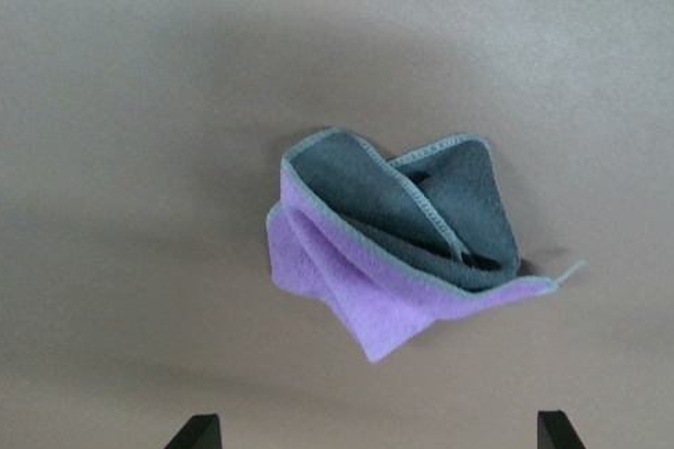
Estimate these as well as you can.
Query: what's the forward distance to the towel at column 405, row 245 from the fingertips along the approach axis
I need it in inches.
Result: About 4.0 in, forward only.
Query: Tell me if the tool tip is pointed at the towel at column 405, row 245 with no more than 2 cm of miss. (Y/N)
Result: N.
